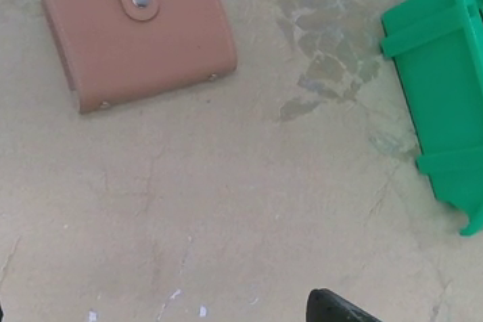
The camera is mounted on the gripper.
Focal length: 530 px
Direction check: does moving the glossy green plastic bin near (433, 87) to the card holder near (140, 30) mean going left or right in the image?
Left.
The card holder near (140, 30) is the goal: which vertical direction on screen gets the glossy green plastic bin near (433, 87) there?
Up.
